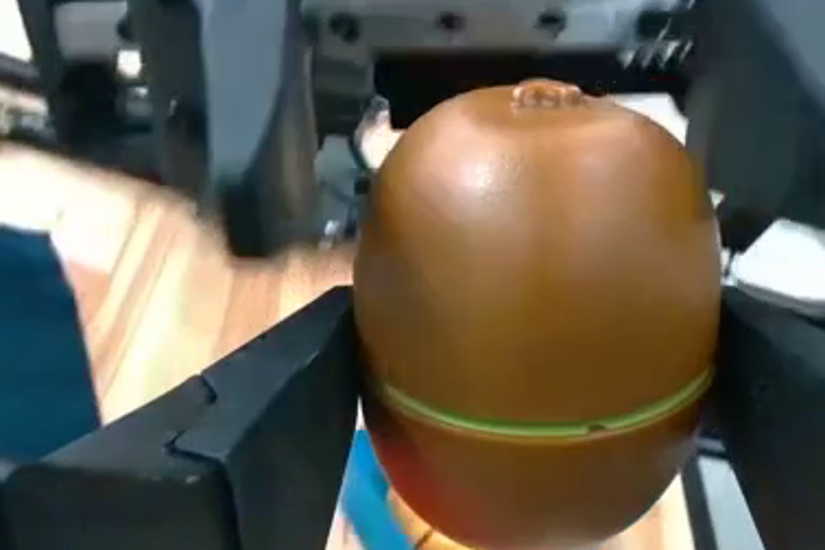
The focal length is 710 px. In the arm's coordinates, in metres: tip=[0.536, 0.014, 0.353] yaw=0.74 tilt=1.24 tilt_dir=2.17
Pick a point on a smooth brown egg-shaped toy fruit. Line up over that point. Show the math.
Smooth brown egg-shaped toy fruit: at (535, 260)
Going straight down, the gripper lands at: (545, 323)
Offset right in the picture ≈ -0.013 m
Offset up in the picture ≈ -0.015 m, ignoring height (the point only appears above the landing spot because of the viewpoint)
Picture right, in the arm's axes = (cos(yaw), sin(yaw)) = (cos(0.74), sin(0.74)) = (0.738, 0.674)
Picture up, in the arm's axes = (-sin(yaw), cos(yaw)) = (-0.674, 0.738)
Move = offset right × picture right + offset up × picture up = -0.013 × (0.738, 0.674) + (-0.015) × (-0.674, 0.738) = (0.001, -0.020) m
Target = tip + move = (0.536, 0.014) + (0.001, -0.020) = (0.537, -0.006) m
Distance to move = √(0.001² + (-0.020)²) = 0.02002 m
Lined up before the move (within 0.02 m)? 0.02002 ≥ 0.02, so no
